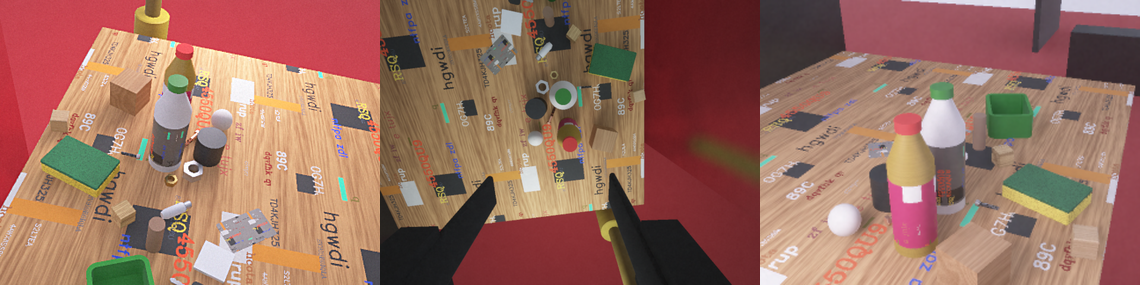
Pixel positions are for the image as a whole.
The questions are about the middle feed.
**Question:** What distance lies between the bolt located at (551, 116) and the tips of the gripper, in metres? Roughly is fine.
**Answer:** 0.41

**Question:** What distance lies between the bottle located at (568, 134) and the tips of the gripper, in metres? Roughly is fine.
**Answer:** 0.27

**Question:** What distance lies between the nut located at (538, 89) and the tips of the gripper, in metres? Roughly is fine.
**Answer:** 0.41

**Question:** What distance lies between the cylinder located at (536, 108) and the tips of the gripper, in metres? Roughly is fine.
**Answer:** 0.37

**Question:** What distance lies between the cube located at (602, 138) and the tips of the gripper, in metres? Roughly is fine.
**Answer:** 0.38

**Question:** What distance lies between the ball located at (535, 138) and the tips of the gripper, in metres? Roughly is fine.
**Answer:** 0.39

